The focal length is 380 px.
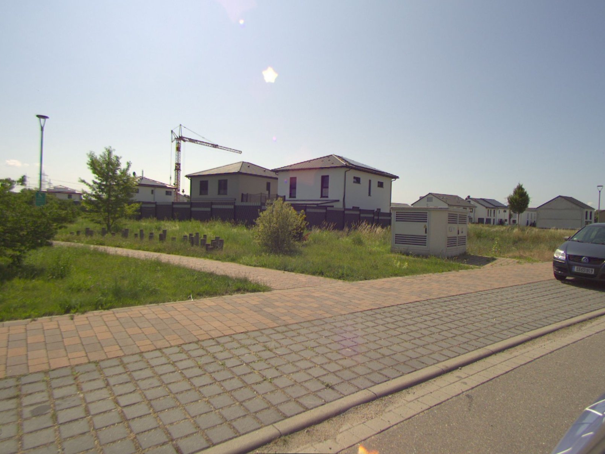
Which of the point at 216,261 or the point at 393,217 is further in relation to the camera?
the point at 393,217

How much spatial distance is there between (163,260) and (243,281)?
4.05 meters

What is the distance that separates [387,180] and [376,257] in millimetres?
33884

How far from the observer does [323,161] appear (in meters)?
39.8

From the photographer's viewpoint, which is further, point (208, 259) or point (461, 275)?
point (208, 259)

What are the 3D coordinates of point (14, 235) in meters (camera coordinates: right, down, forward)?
(-5.44, 0.15, 7.00)

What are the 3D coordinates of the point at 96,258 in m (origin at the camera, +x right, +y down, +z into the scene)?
(-5.09, 0.74, 9.21)

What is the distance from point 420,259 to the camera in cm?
1138

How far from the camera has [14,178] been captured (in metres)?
6.62

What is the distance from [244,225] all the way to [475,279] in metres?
15.4

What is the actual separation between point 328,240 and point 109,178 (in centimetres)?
1414

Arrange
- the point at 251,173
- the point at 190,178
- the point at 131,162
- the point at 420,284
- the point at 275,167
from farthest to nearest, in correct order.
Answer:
the point at 190,178 → the point at 251,173 → the point at 275,167 → the point at 131,162 → the point at 420,284

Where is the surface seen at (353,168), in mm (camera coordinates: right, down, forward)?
(5187, -5747, 38189)

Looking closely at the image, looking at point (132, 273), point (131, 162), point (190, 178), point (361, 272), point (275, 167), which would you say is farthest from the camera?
point (190, 178)

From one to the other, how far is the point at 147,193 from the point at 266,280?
68.0m

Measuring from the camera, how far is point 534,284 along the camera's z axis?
28.8 ft

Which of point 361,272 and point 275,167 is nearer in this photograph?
point 361,272

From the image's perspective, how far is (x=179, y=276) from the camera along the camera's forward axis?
7.49m

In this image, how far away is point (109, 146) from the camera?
872 inches

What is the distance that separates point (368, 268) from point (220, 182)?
40.5 m

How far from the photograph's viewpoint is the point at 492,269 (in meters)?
10.4

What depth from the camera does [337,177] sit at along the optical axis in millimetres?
37315

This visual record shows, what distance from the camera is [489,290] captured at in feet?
25.3
